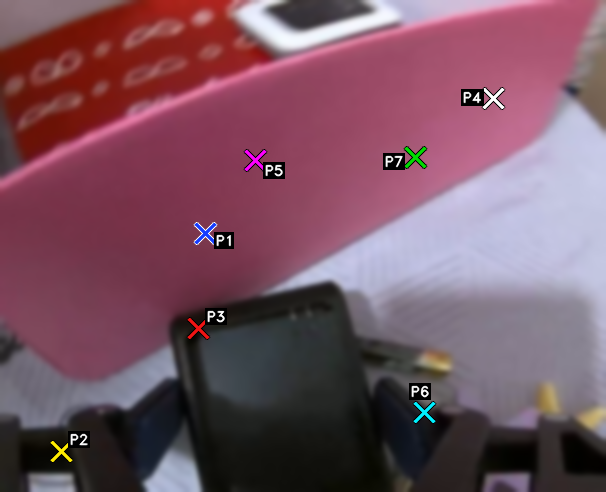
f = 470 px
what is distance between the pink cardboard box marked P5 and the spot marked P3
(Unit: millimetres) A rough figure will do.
Around 50 mm, point to point.

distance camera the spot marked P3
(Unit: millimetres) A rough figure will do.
Depth: 127 mm.

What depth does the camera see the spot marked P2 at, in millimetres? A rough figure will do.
It's roughly 79 mm from the lens.

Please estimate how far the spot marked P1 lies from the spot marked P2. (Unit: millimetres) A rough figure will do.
Straight line: 80 mm.

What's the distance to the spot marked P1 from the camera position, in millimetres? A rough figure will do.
About 143 mm.

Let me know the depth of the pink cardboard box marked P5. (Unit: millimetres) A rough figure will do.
132 mm, roughly.

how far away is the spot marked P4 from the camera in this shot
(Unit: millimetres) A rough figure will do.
Approximately 197 mm.

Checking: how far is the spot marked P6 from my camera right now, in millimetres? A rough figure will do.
I'd say 100 mm.

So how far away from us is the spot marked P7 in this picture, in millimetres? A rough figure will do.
193 mm.

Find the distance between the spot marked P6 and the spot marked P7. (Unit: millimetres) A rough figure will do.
Looks like 121 mm.

